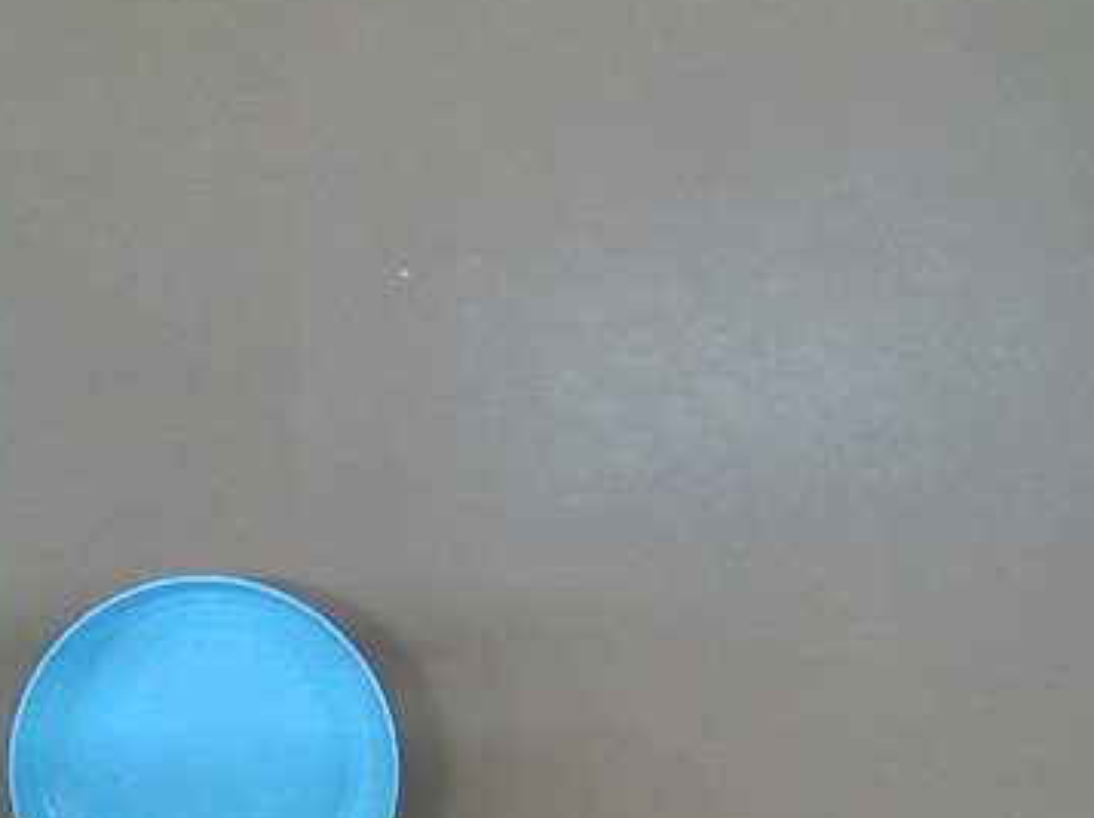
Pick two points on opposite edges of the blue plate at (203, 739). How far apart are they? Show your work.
True span ≈ 19.5 cm
Opposite edges: (10, 768), (396, 768)
Span in pixels = 396 - 10 = 386 px
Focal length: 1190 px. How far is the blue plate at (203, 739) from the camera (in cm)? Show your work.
Distance from the camera = focal length · true span / span in pixels = 1190 · 19.5 / 386 = 60.1 cm
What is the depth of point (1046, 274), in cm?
61.8
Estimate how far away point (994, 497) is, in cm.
62.0
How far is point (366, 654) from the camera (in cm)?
61.9
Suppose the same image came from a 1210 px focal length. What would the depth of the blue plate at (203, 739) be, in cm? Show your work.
Distance from the camera = focal length · true span / span in pixels = 1210 · 19.5 / 386 = 61.1 cm
